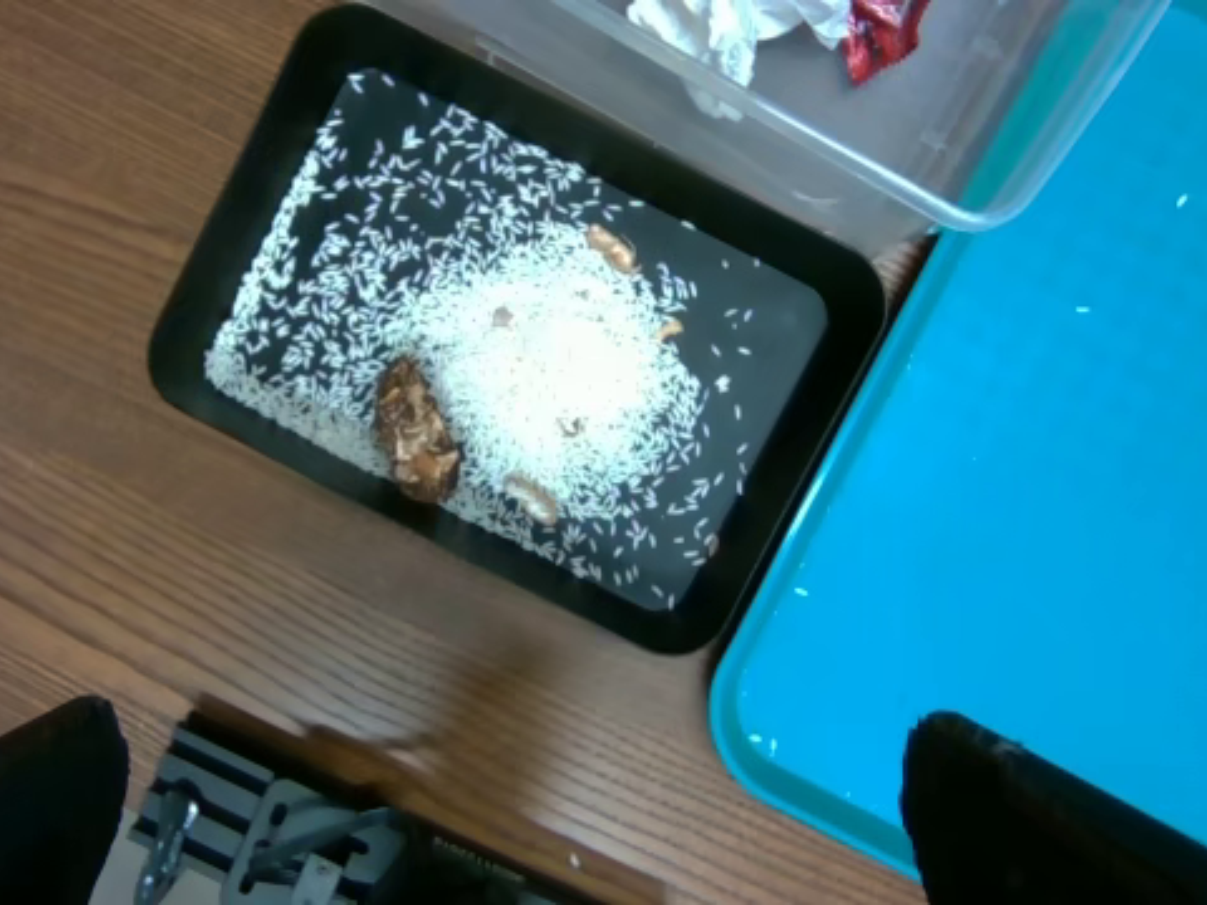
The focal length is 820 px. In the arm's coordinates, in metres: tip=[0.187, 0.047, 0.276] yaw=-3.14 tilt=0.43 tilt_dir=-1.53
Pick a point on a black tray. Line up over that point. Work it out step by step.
Black tray: at (350, 41)
Where the gripper would land: (527, 513)
Offset right in the image ~ -0.080 m
Offset up in the image ~ 0.207 m
Image right, in the arm's axes = (cos(yaw), sin(yaw)) = (cos(-3.14), sin(-3.14)) = (-1.000, -0.002)
Image up, in the arm's axes = (-sin(yaw), cos(yaw)) = (0.002, -1.000)
Move = offset right * image right + offset up * image up = -0.080 * (-1.000, -0.002) + 0.207 * (0.002, -1.000) = (0.080, -0.207) m
Goal = tip + move = (0.187, 0.047) + (0.080, -0.207) = (0.267, -0.160) m
Distance to move = sqrt(0.080**2 + (-0.207)**2) = 0.222 m
Lined up before moving (within 0.02 m)? 0.222 >= 0.02, so no
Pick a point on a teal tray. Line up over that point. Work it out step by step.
Teal tray: at (1044, 576)
Where the gripper would land: (527, 513)
Offset right in the image ~ 0.237 m
Offset up in the image ~ -0.025 m
Image right, in the arm's axes = (cos(yaw), sin(yaw)) = (cos(-3.14), sin(-3.14)) = (-1.000, -0.002)
Image up, in the arm's axes = (-sin(yaw), cos(yaw)) = (0.002, -1.000)
Move = offset right * image right + offset up * image up = 0.237 * (-1.000, -0.002) + (-0.025) * (0.002, -1.000) = (-0.237, 0.025) m
Goal = tip + move = (0.187, 0.047) + (-0.237, 0.025) = (-0.050, 0.072) m
Distance to move = sqrt((-0.237)**2 + 0.025**2) = 0.238 m
Lined up before moving (within 0.02 m)? 0.238 >= 0.02, so no
